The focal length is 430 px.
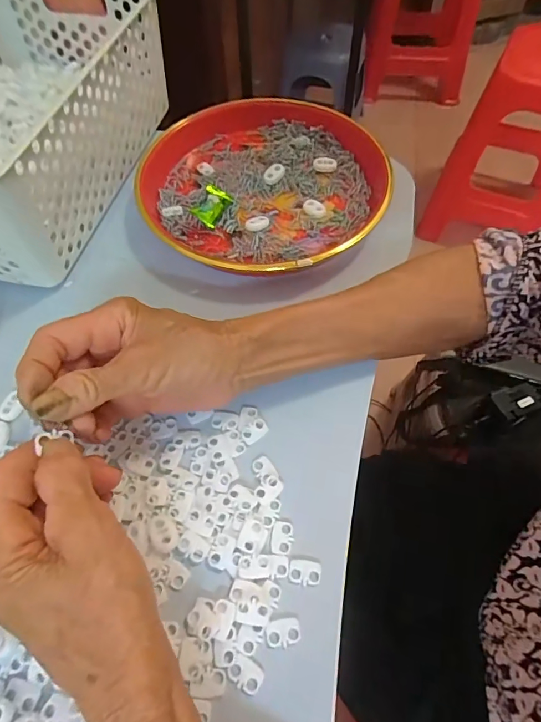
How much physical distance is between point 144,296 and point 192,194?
11.8 cm

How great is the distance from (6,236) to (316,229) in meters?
0.238

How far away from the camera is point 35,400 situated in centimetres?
21.3

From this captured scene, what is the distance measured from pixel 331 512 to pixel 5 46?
1.890 feet

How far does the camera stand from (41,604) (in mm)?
169

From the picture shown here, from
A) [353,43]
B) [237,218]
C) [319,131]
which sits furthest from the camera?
[353,43]

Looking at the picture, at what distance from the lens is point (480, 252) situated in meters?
0.292

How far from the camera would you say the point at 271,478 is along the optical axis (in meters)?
0.270

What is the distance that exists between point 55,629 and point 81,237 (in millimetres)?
303

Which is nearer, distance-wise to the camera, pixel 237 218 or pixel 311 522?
pixel 311 522

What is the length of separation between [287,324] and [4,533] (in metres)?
0.178

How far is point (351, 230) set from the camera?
375 millimetres

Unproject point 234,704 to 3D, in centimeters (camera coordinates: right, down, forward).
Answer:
(-1.8, 17.1, 21.5)

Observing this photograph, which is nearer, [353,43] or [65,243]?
[65,243]

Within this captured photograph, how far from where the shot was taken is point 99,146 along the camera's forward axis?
362 millimetres

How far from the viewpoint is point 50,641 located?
0.165 m

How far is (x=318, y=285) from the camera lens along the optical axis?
357mm

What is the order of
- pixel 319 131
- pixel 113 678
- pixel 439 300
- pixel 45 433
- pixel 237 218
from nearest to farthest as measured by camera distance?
pixel 113 678 < pixel 45 433 < pixel 439 300 < pixel 237 218 < pixel 319 131

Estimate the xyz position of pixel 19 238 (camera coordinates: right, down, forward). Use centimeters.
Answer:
(-17.7, -8.7, 30.5)

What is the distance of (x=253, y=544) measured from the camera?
251 millimetres

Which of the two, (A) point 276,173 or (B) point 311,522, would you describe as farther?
(A) point 276,173

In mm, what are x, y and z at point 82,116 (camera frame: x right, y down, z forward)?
(-144, -187, 330)

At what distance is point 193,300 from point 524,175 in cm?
171.1
